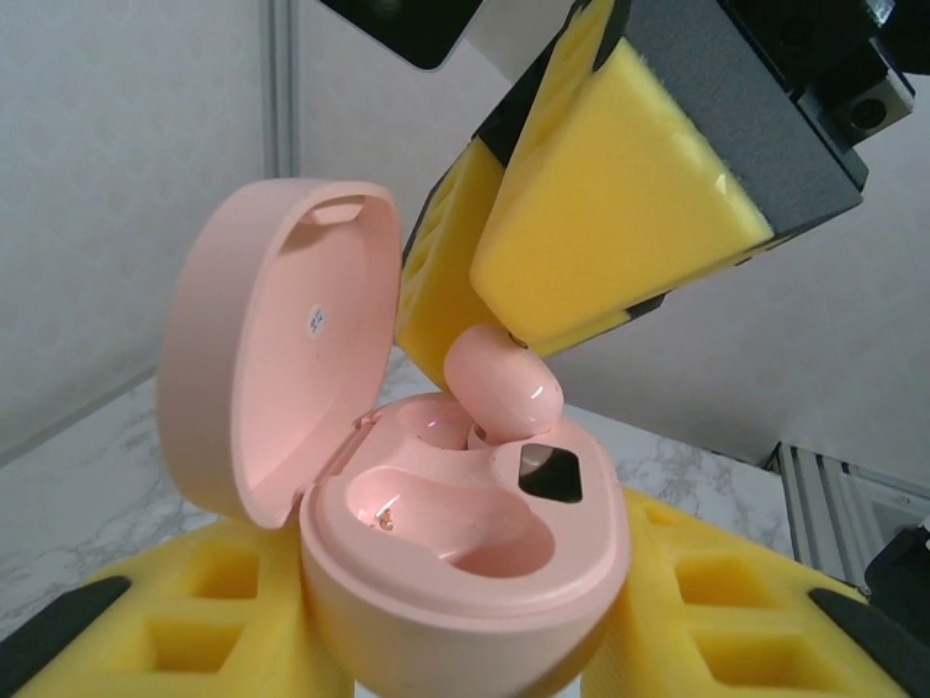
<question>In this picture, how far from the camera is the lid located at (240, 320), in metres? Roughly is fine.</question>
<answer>roughly 0.06 m</answer>
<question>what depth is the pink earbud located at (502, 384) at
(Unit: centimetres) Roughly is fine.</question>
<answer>roughly 9 cm</answer>
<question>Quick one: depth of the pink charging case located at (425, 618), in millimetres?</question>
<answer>roughly 61 mm</answer>
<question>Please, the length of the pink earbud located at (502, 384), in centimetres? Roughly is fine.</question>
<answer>roughly 2 cm</answer>
